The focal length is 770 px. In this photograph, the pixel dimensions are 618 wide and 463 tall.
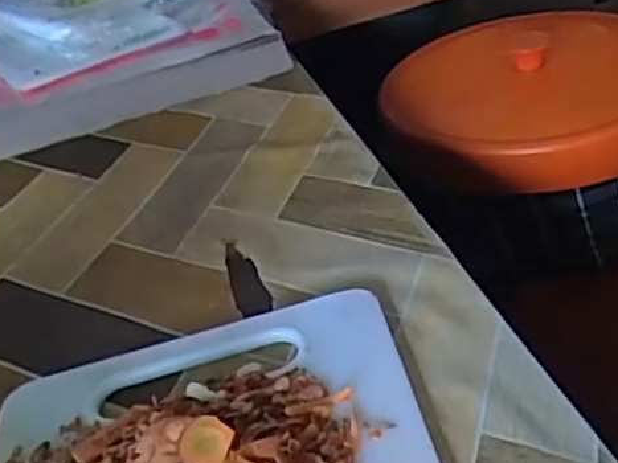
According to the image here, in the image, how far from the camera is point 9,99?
68.5 cm

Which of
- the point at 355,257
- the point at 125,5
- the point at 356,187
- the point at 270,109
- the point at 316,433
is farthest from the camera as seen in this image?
the point at 125,5

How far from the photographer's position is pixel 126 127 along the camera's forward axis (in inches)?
26.77

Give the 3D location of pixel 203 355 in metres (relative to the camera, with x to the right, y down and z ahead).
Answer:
(-0.055, 0.065, 0.436)

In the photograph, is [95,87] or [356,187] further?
[95,87]

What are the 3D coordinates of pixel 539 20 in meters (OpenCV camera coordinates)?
(0.277, -0.255, 0.892)

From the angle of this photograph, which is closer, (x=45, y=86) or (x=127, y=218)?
(x=127, y=218)

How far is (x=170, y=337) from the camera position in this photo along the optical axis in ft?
1.497

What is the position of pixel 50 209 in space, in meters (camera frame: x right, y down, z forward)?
(-0.187, -0.018, 0.601)

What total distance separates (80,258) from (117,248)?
24mm

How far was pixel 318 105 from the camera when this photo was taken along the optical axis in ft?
2.142

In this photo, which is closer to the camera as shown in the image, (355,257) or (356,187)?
(355,257)

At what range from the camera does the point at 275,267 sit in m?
0.486

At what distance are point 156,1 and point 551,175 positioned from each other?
42.6cm

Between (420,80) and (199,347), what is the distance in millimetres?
536

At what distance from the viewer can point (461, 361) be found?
0.400m

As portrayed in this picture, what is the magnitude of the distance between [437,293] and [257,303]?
0.350 ft

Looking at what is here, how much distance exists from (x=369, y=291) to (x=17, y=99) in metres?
0.395

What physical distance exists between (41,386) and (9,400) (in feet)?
0.051

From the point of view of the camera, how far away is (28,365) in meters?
0.469

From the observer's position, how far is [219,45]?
27.78 inches

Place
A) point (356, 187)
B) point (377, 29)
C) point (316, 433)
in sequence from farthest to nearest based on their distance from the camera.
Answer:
point (377, 29) → point (356, 187) → point (316, 433)

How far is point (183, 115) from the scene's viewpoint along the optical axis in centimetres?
68.1
